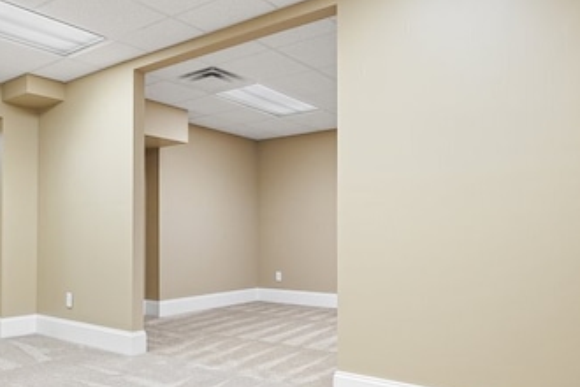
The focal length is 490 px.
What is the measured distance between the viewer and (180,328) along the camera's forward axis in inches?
216

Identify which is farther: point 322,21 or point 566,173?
point 322,21

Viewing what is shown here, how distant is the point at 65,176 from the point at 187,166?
2.25 meters

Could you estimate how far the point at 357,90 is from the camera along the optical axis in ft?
10.3

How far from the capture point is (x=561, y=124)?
99.9 inches

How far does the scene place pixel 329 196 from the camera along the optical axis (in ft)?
24.1

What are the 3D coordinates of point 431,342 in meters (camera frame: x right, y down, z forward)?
(0.77, 0.83, 2.72)

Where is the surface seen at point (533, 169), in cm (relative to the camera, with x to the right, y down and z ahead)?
(118, -10, 257)

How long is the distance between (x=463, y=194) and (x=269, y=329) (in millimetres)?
3293

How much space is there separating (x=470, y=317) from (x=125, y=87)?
3418mm

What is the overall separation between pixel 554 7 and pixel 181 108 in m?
4.46

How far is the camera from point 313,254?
745 centimetres

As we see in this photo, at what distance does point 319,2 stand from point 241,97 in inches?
100

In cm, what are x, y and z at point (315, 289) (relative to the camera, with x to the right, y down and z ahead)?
(35, 148, 737)

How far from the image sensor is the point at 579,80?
252 cm

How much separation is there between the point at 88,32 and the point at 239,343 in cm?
303

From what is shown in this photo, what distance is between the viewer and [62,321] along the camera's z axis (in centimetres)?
465

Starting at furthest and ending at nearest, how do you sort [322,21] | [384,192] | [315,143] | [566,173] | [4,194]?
[315,143]
[4,194]
[322,21]
[384,192]
[566,173]

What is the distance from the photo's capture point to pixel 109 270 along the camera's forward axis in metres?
4.33

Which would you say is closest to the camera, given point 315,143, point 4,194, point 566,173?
point 566,173

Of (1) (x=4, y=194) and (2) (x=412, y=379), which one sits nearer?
(2) (x=412, y=379)

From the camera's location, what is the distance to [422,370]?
8.95 feet

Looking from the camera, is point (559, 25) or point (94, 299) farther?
point (94, 299)
